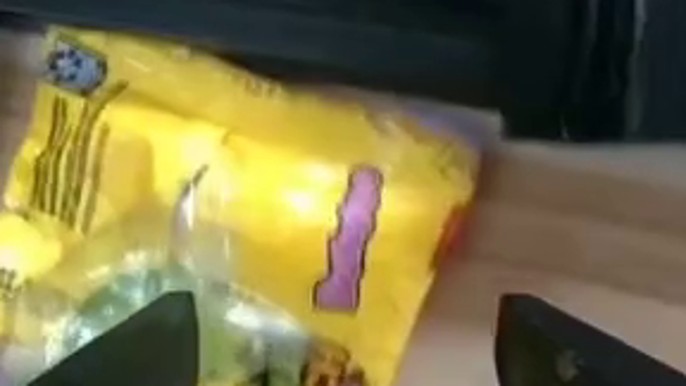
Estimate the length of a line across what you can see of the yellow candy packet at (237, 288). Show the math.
Real size ≈ 7.6 cm
Edges: (2, 194), (402, 354)
Size in pixels = √((402 − 2)² + (354 − 194)²) = 431 px
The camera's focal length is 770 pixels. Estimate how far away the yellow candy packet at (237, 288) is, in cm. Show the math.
Distance from the camera = focal length × real size ÷ size in pixels = 770 × 7.6 ÷ 431 = 13.6 cm
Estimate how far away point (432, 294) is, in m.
0.130
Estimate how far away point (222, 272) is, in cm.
12.9
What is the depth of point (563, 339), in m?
0.088
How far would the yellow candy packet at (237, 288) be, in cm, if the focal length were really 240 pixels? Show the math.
Distance from the camera = focal length × real size ÷ size in pixels = 240 × 7.6 ÷ 431 = 4.2 cm
